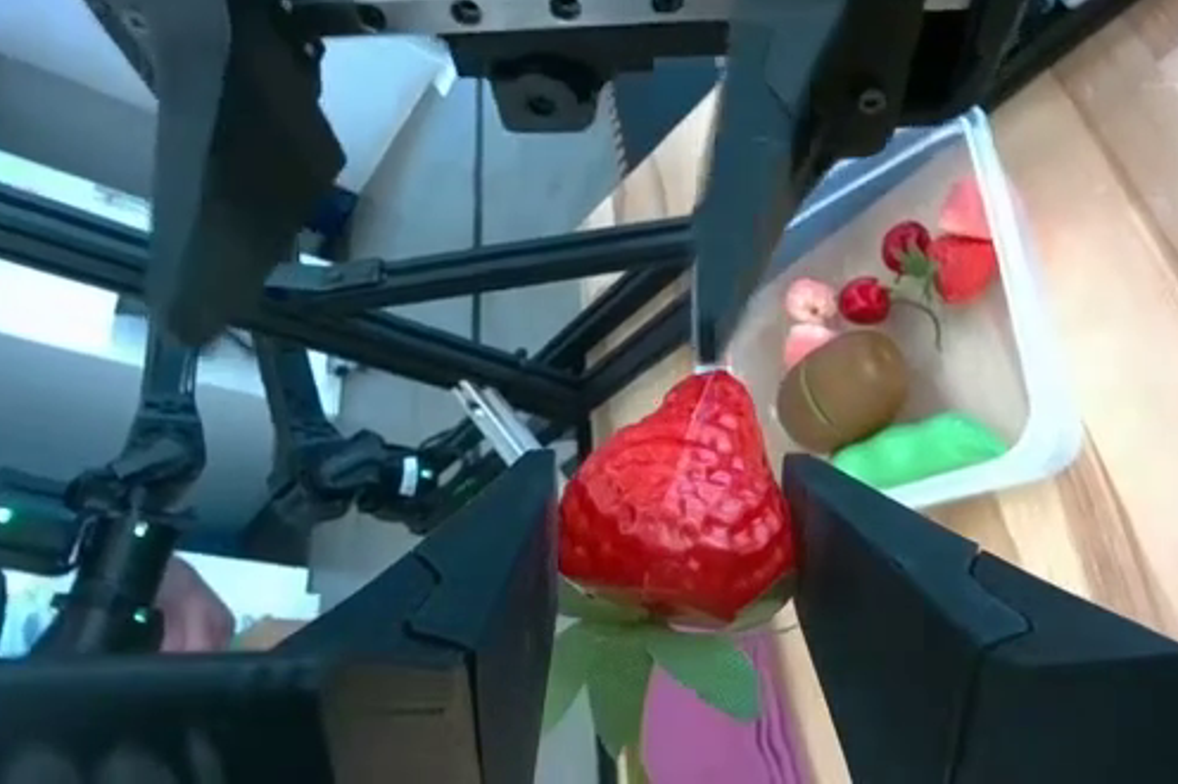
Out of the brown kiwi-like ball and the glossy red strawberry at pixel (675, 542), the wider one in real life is the brown kiwi-like ball.
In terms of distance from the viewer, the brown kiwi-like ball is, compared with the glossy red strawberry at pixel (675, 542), farther.
